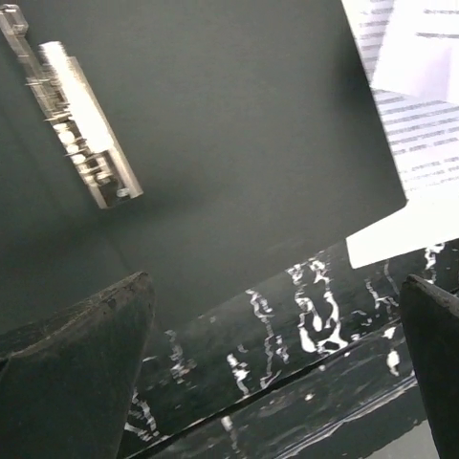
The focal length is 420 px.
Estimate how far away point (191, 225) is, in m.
0.313
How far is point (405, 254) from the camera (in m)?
0.380
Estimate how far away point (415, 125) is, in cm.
35.8
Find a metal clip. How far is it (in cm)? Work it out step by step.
Location: (57, 81)
Edges: (44, 113), (90, 89)
Apparent size = sqrt((90 - 44)^2 + (113 - 89)^2) = 52 px
True size: about 3.4 cm
Distance = focal length * true size / apparent size = 420 * 3.4 / 52 = 27.5 cm
